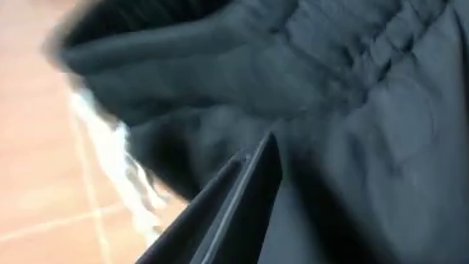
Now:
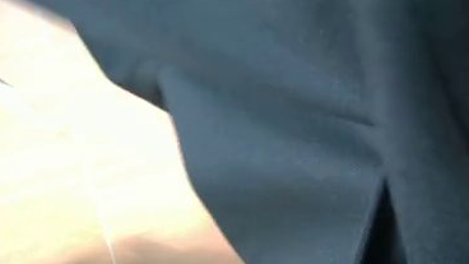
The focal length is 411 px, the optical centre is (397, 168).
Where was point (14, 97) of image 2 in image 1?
[33, 134]
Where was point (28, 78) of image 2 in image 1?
[48, 117]
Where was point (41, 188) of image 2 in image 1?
[49, 225]
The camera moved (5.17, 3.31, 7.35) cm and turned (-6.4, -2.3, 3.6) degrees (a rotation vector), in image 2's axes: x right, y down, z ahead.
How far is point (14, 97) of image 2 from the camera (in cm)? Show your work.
In image 1: (33, 134)
Lens distortion: too large to triangulate
Estimated depth ≈ 115.3 cm
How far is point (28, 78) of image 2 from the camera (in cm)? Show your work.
In image 1: (48, 117)
Lens distortion: too large to triangulate
Estimated depth ≈ 119.4 cm
